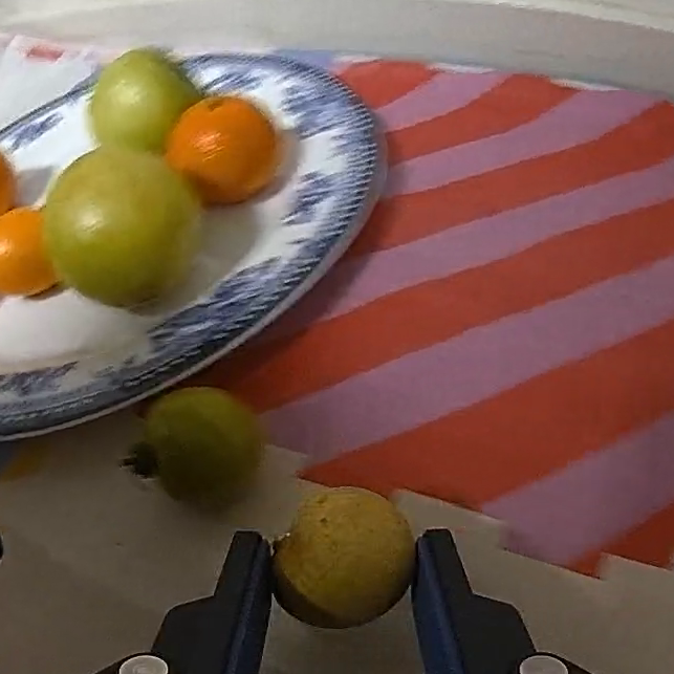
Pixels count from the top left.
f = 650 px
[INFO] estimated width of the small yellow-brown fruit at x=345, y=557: 25 mm
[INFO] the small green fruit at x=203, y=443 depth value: 140 mm
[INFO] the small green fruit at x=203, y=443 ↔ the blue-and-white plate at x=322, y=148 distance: 130 mm
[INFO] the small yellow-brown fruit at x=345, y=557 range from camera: 107 mm
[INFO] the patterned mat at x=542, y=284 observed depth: 183 mm
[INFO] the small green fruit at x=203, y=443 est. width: 29 mm
